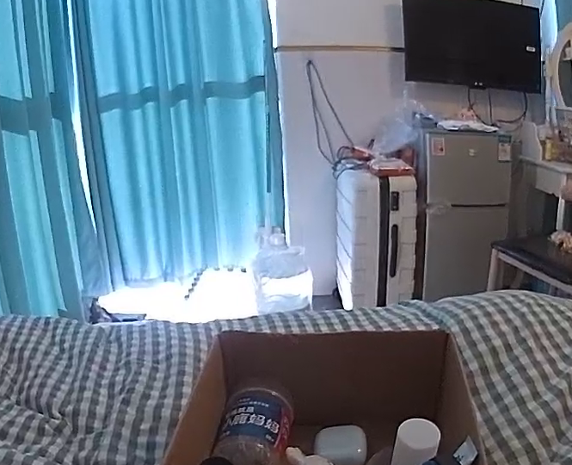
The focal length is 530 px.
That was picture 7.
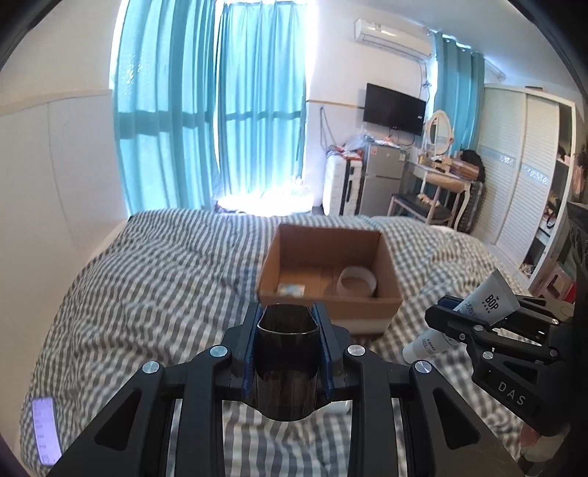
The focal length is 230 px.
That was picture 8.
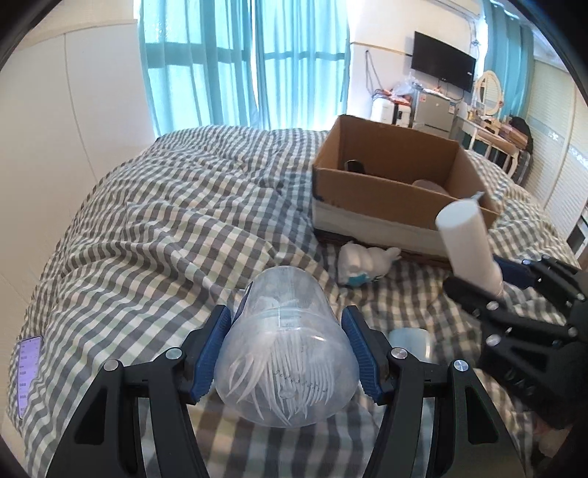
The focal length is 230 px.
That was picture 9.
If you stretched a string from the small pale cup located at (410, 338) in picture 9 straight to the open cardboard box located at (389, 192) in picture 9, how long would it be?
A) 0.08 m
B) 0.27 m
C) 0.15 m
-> C
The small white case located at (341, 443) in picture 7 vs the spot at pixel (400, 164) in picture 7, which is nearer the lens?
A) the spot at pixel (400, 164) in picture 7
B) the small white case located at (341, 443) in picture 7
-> B
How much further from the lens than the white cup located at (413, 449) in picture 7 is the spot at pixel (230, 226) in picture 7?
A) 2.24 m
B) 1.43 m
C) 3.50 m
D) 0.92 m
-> A
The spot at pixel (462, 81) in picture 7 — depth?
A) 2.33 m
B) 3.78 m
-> A
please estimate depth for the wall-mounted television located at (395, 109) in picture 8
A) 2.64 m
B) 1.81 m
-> B
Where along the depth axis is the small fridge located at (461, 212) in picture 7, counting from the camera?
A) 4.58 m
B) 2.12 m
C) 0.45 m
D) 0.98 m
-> B
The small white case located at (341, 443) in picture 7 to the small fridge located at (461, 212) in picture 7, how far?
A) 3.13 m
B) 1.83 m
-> B
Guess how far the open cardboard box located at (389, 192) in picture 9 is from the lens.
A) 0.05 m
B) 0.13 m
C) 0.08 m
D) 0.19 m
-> D
